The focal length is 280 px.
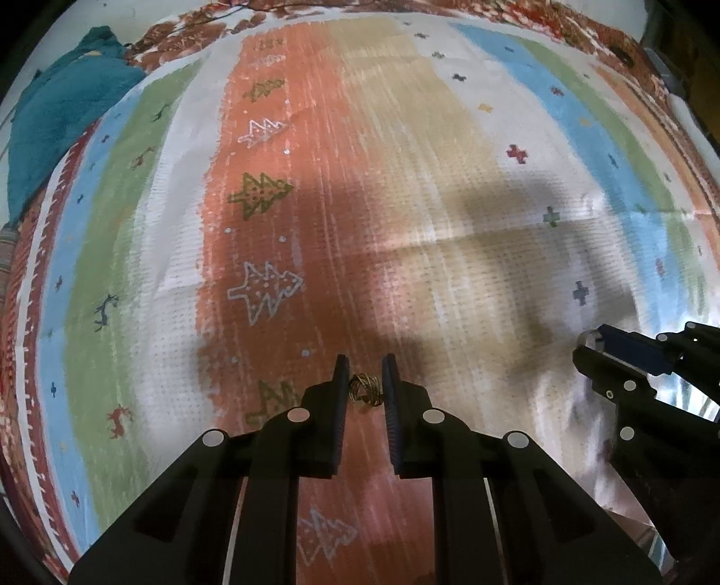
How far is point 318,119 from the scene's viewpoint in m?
0.179

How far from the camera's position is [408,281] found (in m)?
0.145

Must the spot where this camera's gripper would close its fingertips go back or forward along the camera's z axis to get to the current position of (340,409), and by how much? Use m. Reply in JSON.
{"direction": "back", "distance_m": 0.049}

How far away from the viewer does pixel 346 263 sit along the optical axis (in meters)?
0.148

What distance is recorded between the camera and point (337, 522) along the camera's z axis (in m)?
0.105

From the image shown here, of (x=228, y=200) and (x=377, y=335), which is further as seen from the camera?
(x=228, y=200)

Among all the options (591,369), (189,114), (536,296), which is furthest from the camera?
(189,114)

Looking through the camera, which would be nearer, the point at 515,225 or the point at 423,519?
the point at 423,519

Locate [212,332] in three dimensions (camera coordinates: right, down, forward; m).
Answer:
(-0.084, 0.020, 0.134)

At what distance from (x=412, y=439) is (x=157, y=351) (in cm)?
15.2

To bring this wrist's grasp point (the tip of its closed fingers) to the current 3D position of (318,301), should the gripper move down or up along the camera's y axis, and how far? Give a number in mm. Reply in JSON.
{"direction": "up", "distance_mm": 32}

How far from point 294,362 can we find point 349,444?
0.160 feet

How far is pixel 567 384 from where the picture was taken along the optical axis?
126 millimetres

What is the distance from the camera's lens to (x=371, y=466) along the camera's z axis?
116 mm

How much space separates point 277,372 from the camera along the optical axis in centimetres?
13.0

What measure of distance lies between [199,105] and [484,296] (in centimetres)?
31.0

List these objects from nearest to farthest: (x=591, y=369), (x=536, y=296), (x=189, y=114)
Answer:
1. (x=591, y=369)
2. (x=536, y=296)
3. (x=189, y=114)

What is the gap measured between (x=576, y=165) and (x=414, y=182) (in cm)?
15.7

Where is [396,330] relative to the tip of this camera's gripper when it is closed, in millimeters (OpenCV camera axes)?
(16, -18, 8)

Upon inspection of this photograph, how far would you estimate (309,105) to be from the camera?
0.185 m

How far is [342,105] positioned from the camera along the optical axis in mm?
183

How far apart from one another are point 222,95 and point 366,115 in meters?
0.161

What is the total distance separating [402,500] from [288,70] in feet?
1.168

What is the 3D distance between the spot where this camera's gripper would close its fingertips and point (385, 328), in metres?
0.023

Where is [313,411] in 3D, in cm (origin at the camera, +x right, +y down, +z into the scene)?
(-1.5, 3.4, 7.8)

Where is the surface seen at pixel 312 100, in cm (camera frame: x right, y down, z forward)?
(-4.4, -16.5, 18.6)

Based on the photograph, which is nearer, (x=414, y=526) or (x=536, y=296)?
(x=414, y=526)
